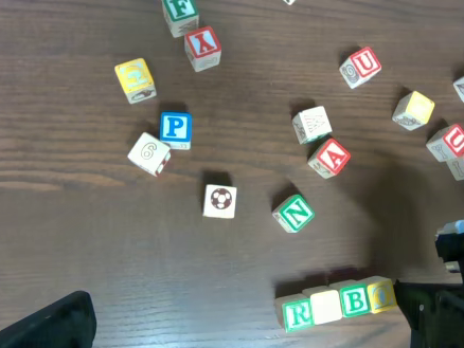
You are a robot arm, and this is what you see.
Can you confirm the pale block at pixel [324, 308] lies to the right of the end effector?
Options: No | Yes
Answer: Yes
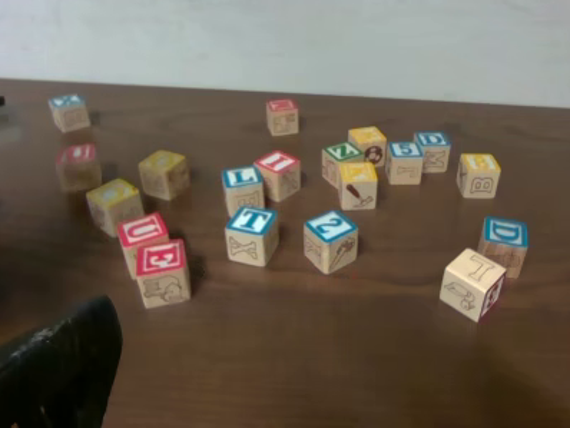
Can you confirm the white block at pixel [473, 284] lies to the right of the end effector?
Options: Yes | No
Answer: Yes
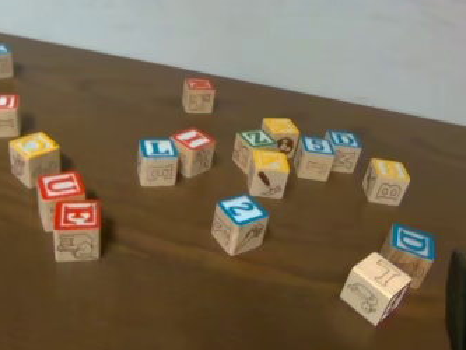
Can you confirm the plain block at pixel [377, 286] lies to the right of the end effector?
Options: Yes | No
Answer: Yes
